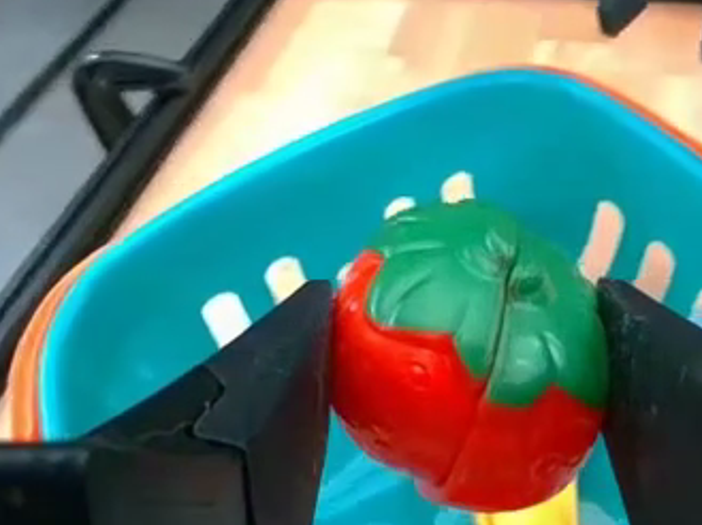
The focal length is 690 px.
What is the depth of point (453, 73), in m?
0.428
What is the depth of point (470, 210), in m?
0.102
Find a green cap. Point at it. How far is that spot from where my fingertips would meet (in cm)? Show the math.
Where the fingertips would meet: at (467, 314), depth ≈ 11.0 cm
Green cap: at (479, 276), depth ≈ 8.9 cm
Ahead = object depth - fingertip depth = 8.9 - 11.0 = -2.1 cm
Right of the fingertips ≈ 0.0 cm
Down from the fingertips ≈ -0.8 cm
Total distance = √(ahead² + right² + down²) = √((-2.1)² + 0.0² + (-0.8)²) = 2.2 cm
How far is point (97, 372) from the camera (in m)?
0.209
